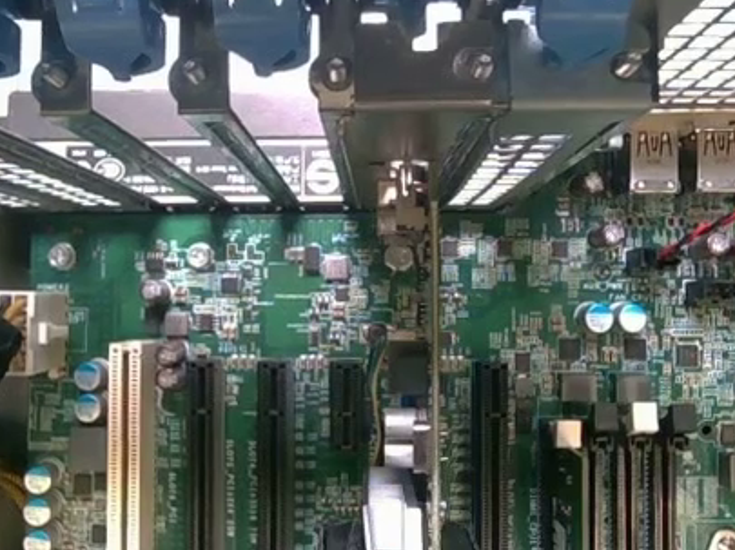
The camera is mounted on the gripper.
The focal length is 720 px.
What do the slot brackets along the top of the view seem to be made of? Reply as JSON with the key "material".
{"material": "metal"}
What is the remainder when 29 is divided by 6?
The remainder is 5.
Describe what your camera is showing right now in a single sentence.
The view is inside a computer case, with a green circuit board full of slots, capacitors and chips below a row of metal slot brackets and blue plastic parts.
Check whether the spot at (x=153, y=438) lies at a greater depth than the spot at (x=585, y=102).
yes
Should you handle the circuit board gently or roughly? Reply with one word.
Gently
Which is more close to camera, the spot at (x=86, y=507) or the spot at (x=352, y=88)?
spot at (x=352, y=88)
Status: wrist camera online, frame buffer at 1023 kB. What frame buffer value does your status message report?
The status message reports a frame buffer of 1023 kB.
